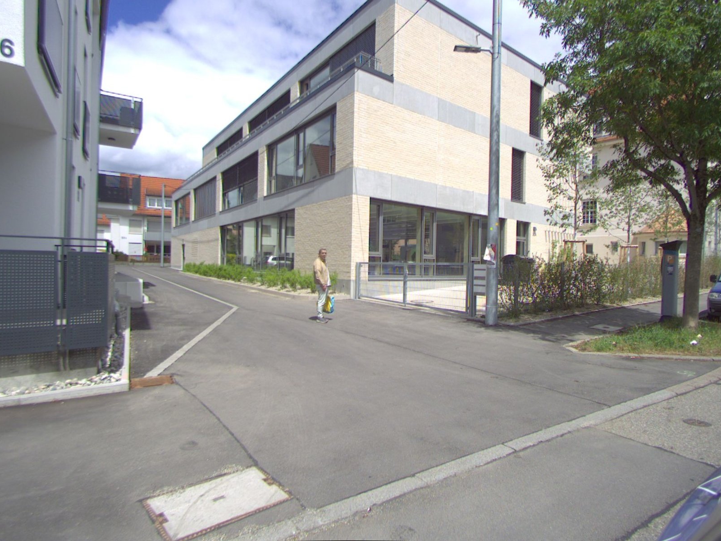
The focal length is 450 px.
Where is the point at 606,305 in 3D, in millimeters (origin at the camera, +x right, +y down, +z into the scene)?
(7170, 995, 13186)

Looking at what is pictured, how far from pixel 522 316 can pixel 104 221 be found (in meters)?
69.8

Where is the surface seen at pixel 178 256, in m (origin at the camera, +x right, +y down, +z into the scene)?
(-17.41, -1.26, 42.41)

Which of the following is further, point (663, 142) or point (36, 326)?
point (663, 142)

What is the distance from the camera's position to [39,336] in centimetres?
458

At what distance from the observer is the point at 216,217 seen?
31.0 m

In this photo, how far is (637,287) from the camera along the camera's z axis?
51.0ft

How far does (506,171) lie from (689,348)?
52.1 ft

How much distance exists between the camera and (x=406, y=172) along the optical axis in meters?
17.6

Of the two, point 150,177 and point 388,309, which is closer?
point 388,309

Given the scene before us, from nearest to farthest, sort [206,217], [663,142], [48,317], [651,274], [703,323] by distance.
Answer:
[48,317] < [663,142] < [703,323] < [651,274] < [206,217]

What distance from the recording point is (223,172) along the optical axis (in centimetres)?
3046

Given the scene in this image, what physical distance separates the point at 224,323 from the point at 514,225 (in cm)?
1706

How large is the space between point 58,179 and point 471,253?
1714 cm

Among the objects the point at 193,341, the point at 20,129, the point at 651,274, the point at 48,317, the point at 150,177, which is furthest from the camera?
the point at 150,177

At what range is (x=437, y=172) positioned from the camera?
1880 centimetres

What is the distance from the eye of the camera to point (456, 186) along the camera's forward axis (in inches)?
772

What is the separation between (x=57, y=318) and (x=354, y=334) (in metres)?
5.22

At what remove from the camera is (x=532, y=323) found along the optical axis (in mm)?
10063

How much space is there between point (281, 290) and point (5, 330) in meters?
12.4

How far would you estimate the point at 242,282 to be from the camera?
69.8 ft

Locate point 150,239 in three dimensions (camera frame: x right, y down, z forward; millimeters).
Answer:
(-25366, -3572, 53535)

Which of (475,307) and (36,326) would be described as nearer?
(36,326)
